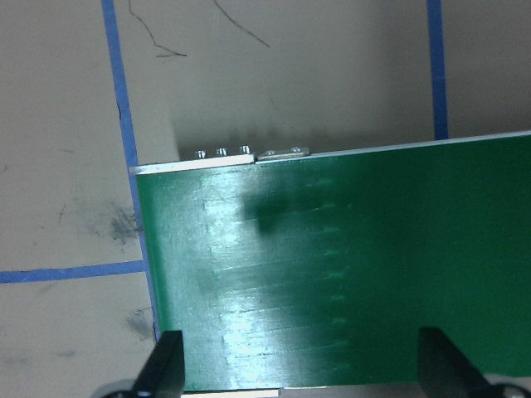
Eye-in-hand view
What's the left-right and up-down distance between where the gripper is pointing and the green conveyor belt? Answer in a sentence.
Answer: Shift it 9 mm to the right and 4 mm up.
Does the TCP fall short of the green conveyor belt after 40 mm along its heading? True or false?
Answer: true
